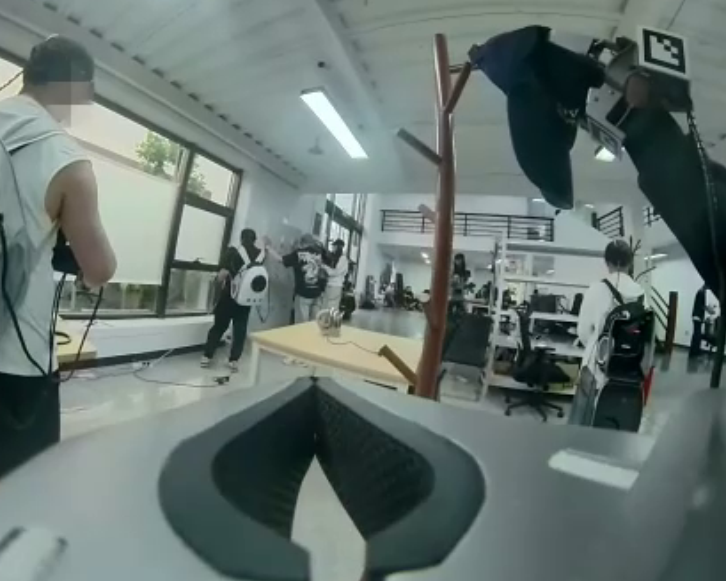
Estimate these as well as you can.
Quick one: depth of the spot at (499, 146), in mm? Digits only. 2760
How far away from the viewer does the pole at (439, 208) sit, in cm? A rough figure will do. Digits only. 44
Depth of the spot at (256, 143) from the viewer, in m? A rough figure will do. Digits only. 3.07
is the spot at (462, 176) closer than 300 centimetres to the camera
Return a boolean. False
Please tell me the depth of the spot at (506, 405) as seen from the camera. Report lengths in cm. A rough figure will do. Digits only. 284
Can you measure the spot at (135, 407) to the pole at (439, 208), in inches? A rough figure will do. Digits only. 97
